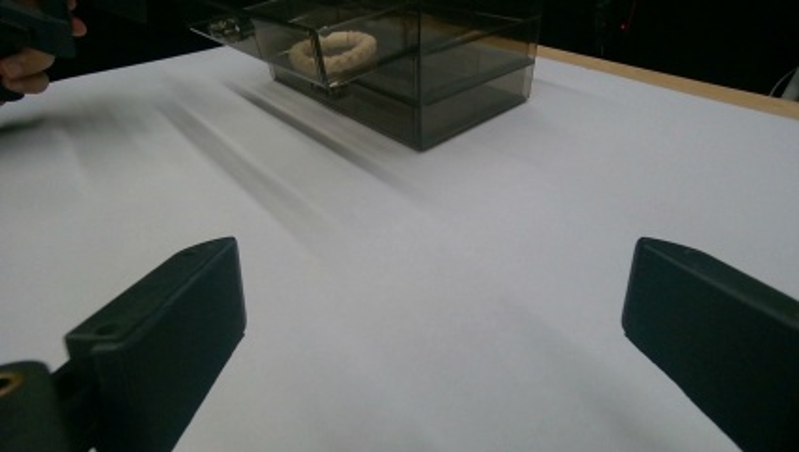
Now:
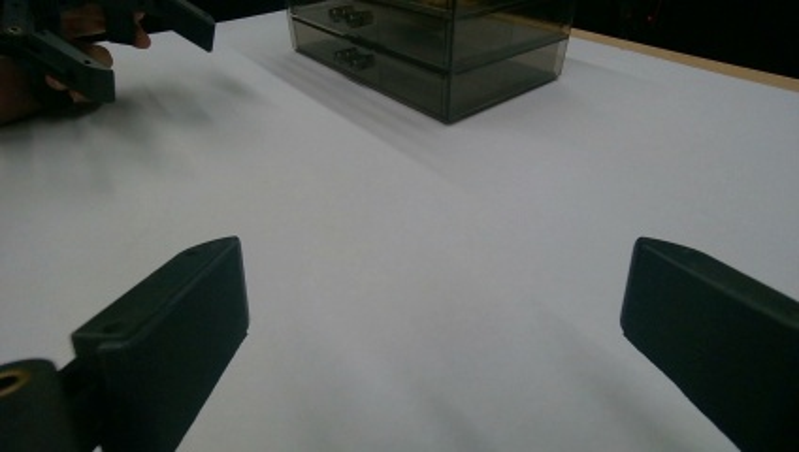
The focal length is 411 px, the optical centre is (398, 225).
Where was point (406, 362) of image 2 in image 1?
[378, 394]
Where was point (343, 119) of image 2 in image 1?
[320, 149]
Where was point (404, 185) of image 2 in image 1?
[378, 215]
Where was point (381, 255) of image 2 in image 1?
[356, 287]
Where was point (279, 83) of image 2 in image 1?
[258, 113]
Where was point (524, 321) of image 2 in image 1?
[492, 348]
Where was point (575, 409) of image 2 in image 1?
[538, 434]
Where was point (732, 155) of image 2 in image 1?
[690, 173]
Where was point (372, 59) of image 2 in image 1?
[347, 89]
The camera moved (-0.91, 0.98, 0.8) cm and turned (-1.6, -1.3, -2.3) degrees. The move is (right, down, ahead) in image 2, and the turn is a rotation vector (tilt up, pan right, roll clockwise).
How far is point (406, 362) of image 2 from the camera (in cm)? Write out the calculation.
Match in image 1: (378, 394)
Lens distortion: small
With the camera's turn undone = (378, 394) rotated by (1.6, 1.3, 2.3) degrees = (381, 380)
Parallax in x = 381 - 406 = -25 px
Pixels from centre = 381 - 398 = -17 px
Depth = (focal length × move right - pixels from centre × move ahead) / parallax = (411 × (-0.91) - (-17) × 0.8) / (-25) = (-374.01 - (-13.6)) / (-25) = -360.41 / (-25) = 14.4 cm
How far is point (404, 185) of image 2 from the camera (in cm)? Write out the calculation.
Match in image 1: (378, 215)
Lens distortion: small
With the camera's turn undone = (378, 215) rotated by (1.6, 1.3, 2.3) degrees = (388, 203)
Parallax in y = 203 - 185 = 18 px
Pixels from centre = 203 - 225 = -22 px
Depth = (focal length × move down - pixels from centre × move ahead) / parallax = (411 × 0.98 - (-22) × 0.8) / 18 = (402.78 - (-17.6)) / 18 = 420.38 / 18 = 23.4 cm
